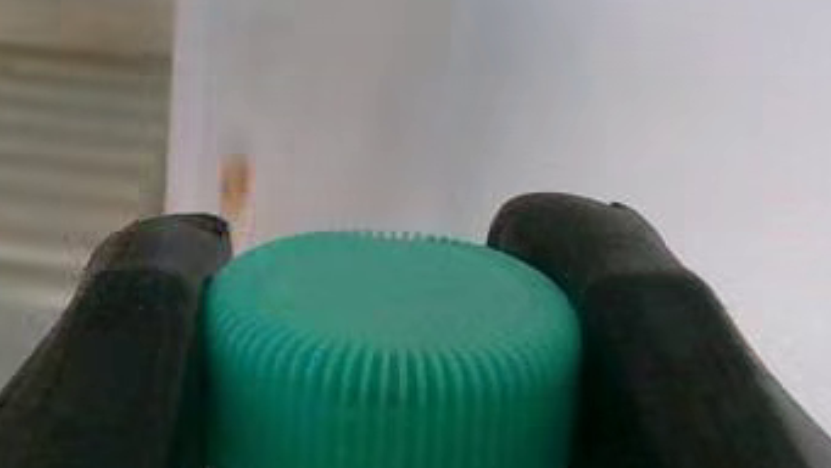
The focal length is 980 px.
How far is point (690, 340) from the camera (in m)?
0.07
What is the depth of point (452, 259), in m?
0.09
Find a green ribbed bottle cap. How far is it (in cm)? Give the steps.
Position in the image: (388, 374)
Edge pixels: (210, 396), (570, 417)
Apparent size = sqrt((570 - 210)^2 + (417 - 396)^2) = 361 px
Actual size ≈ 2.7 cm
Distance = focal length * actual size / apparent size = 980 * 2.7 / 361 = 7.3 cm
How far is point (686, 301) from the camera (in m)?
0.07
